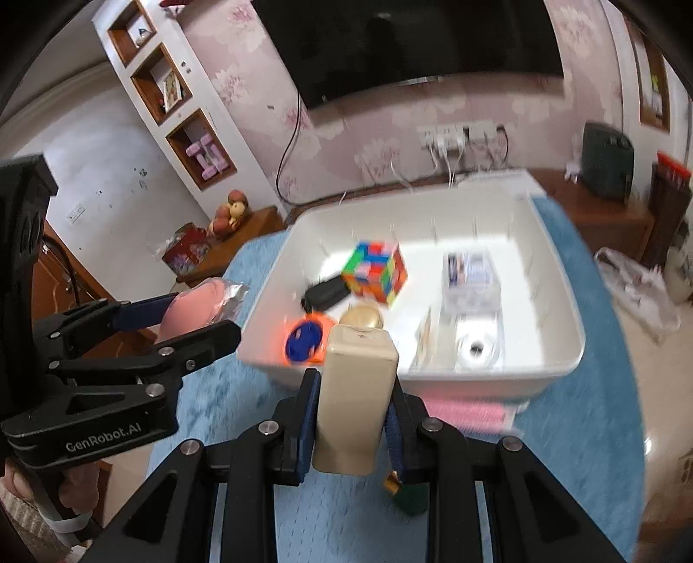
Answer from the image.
From where the picture was taken, the surface at (303, 118) is about 942 mm away.
Between the surface at (449, 340) and the surface at (493, 414), the object deeper in the scene is the surface at (449, 340).
Along the depth axis, the surface at (263, 155) lies beyond the surface at (227, 460) by 1043 mm.
In the real scene, the surface at (227, 460) and the surface at (357, 139) are separated by 1212 mm, point to point.
